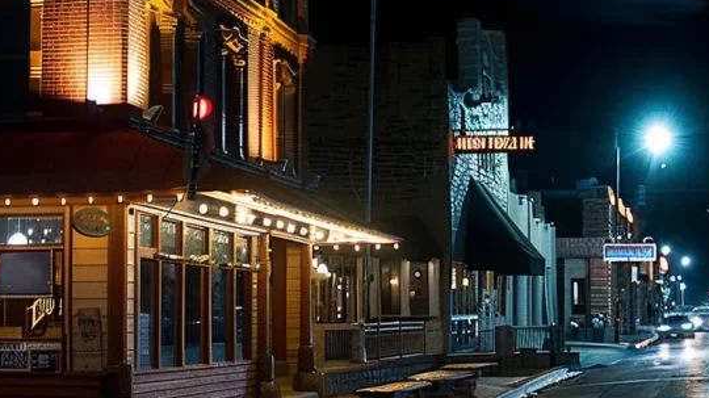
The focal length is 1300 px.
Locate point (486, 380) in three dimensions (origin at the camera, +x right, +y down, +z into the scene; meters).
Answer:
(3.32, 4.56, 32.51)

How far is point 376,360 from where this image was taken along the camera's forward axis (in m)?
30.3

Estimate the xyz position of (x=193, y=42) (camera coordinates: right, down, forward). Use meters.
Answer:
(-2.71, -2.64, 22.29)

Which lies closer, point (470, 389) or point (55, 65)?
point (55, 65)

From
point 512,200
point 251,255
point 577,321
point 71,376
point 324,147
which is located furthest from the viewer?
point 577,321

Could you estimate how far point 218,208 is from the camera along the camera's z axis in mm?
20134

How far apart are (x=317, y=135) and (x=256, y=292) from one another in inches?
493

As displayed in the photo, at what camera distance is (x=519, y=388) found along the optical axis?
30.2 meters

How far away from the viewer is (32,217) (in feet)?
63.6

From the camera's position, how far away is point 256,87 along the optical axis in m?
25.8

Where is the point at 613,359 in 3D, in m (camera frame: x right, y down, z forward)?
(9.04, 5.58, 44.79)

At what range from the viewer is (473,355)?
37.2 metres

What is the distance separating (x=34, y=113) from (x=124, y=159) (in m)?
2.13

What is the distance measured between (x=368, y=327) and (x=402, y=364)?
70.5 inches

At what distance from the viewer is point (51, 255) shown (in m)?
19.3

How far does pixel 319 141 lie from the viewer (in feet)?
120

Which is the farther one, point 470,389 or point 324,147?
point 324,147

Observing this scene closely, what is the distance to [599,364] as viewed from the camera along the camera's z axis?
4124 cm

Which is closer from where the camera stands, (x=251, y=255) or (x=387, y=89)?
(x=251, y=255)

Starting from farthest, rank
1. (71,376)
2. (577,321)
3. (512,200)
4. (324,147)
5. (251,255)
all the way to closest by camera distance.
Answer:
(577,321) > (512,200) > (324,147) > (251,255) > (71,376)

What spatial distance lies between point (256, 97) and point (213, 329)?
5.52 metres

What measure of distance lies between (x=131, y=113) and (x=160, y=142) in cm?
77

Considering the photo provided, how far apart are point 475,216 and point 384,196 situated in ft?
12.6
